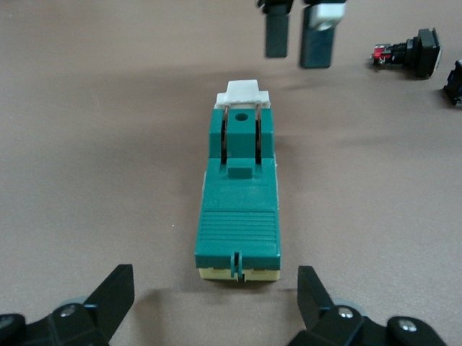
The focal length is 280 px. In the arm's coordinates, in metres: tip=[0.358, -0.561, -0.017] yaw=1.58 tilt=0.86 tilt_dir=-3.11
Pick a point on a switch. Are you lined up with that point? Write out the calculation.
Switch: at (238, 206)
Going straight down, the gripper lands at: (215, 281)
Error right in the image ≈ 0.015 m
Error up in the image ≈ 0.025 m
Image right, in the arm's axes = (cos(yaw), sin(yaw)) = (cos(1.58), sin(1.58)) = (-0.009, 1.000)
Image up, in the arm's axes = (-sin(yaw), cos(yaw)) = (-1.000, -0.009)
Move = error right × image right + error up × image up = 0.015 × (-0.009, 1.000) + 0.025 × (-1.000, -0.009) = (-0.025, 0.015) m
New position = tip + move = (0.358, -0.561) + (-0.025, 0.015) = (0.333, -0.546) m
Distance to move = √((-0.025)² + 0.015²) = 0.029 m
Lined up (within 0.02 m)? 0.029 ≥ 0.02, so no
